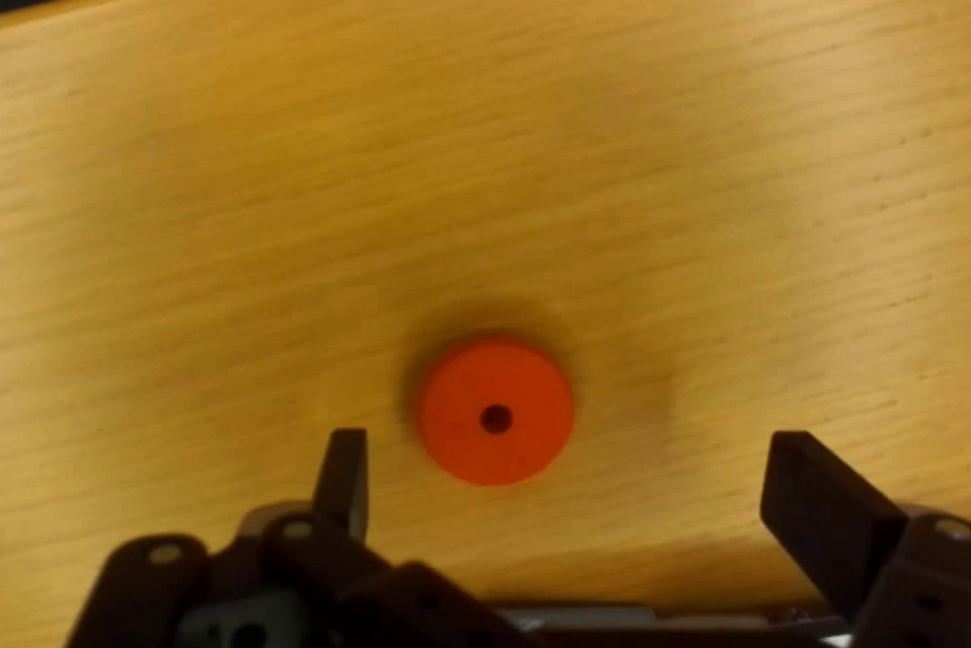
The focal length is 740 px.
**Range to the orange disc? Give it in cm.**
17.4 cm.

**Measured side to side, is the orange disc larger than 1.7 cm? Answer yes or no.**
yes

